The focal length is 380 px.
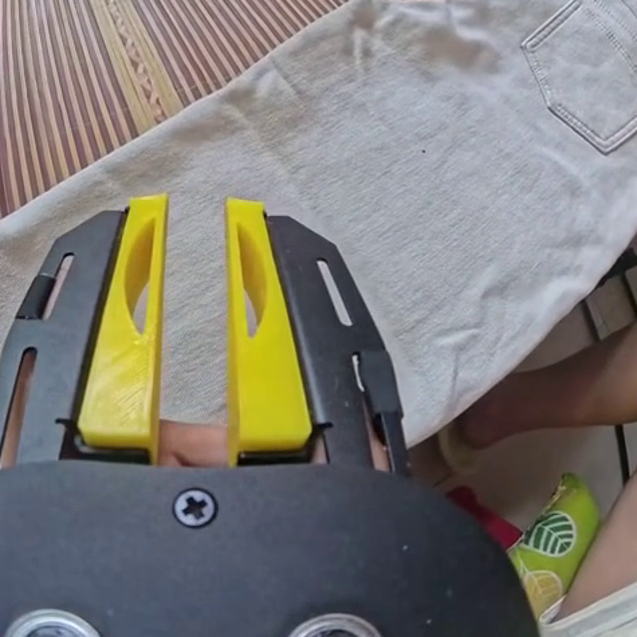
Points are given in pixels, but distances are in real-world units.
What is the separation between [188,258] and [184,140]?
0.106 meters

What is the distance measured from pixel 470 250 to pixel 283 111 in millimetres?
219

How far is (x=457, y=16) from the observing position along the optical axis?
0.381 m

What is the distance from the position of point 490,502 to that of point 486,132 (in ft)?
3.240

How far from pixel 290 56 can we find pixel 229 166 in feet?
0.458

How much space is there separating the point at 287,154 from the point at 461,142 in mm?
193

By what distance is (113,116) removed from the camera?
0.972 ft

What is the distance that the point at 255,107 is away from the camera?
0.305 metres

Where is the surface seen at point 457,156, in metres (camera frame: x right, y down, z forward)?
(0.152, -0.155, 0.363)

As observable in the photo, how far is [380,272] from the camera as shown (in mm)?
332

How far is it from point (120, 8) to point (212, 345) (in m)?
0.437

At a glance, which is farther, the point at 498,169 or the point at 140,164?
the point at 498,169

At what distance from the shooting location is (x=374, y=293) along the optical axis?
32.8 centimetres

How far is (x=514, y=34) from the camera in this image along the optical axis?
401 millimetres

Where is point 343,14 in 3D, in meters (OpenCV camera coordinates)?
(0.052, -0.325, 0.334)

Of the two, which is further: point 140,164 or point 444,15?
point 444,15

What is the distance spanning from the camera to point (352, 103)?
0.343m

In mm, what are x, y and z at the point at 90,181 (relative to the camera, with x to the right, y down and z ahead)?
(-179, -105, 247)

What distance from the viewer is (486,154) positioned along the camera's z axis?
1.220 feet

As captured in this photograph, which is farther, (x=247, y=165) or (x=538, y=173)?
(x=538, y=173)

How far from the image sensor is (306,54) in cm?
32.2
